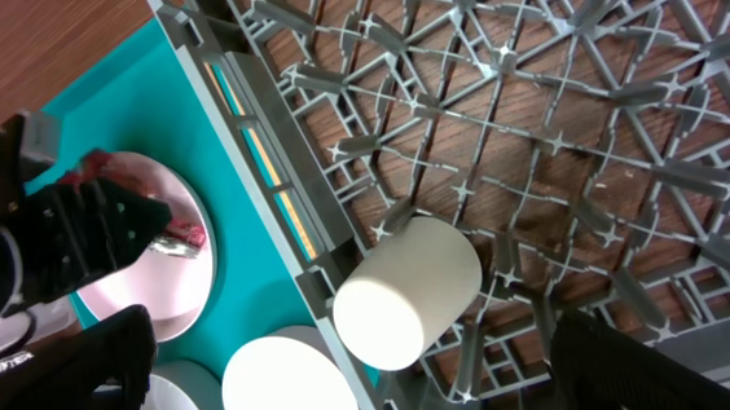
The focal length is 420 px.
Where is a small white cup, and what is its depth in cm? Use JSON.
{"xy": [408, 289], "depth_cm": 22.6}
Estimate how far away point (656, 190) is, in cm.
25.9
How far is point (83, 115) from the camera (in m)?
0.42
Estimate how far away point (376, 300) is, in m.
0.23
